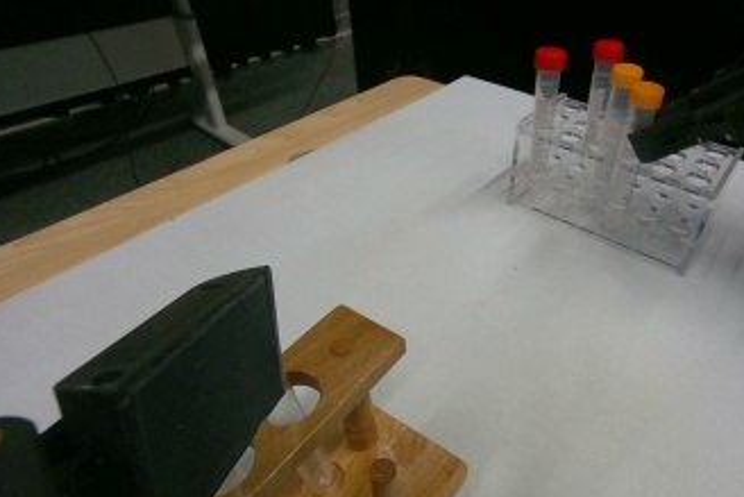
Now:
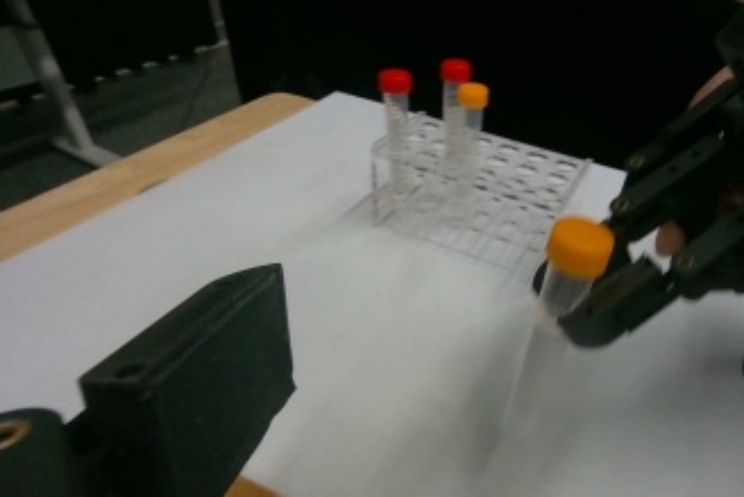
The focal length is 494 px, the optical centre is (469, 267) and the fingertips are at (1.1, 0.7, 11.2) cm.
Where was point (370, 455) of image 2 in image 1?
[513, 418]
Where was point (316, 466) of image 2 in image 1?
[460, 422]
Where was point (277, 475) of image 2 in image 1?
[426, 424]
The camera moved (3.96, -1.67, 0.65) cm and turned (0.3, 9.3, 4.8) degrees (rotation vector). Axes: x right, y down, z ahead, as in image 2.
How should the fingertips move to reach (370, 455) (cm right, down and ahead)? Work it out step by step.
Match in image 1: (513, 418)
Lens distortion: small
Without the rotation = (513, 418) rotated by (-0.3, -9.3, -4.8) degrees = (445, 419)
Shift in x = 445 - 370 = 75 px
Pixels from centre = 445 - 469 = -24 px
Depth = (focal length * move right - pixels from centre * move ahead) / shift = (494 * 3.96 - (-24) * 0.65) / 75 = (1956.24 - (-15.6)) / 75 = 1971.84 / 75 = 26.3 cm
Right of the camera = (x - centre x) * depth / focal length = (370 - 469) * 26.3 / 494 = -5.3 cm
Down from the camera = (y - centre y) * depth / focal length = (455 - 267) * 26.3 / 494 = 10.0 cm
Offset = (right, down, depth) - fingertips = (-5.3, 10.0, 26.3) - (1.1, 0.7, 11.2) = (-6.4, 9.3, 15.1) cm
Would closing now pinch that exact spot? no
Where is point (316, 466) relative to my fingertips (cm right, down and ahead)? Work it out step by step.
Match in image 1: (460, 422)
Lens distortion: small
Without the rotation = (460, 422) rotated by (-0.3, -9.3, -4.8) degrees = (392, 431)
Shift in x = 392 - 316 = 76 px
Pixels from centre = 392 - 469 = -77 px
Depth = (focal length * move right - pixels from centre * move ahead) / shift = (494 * 3.96 - (-77) * 0.65) / 76 = (1956.24 - (-50.05)) / 76 = 2006.29 / 76 = 26.4 cm
Right of the camera = (x - centre x) * depth / focal length = (316 - 469) * 26.4 / 494 = -8.2 cm
Down from the camera = (y - centre y) * depth / focal length = (466 - 267) * 26.4 / 494 = 10.6 cm
Offset = (right, down, depth) - fingertips = (-8.2, 10.6, 26.4) - (1.1, 0.7, 11.2) = (-9.3, 9.9, 15.2) cm
Would closing now pinch that exact spot? no
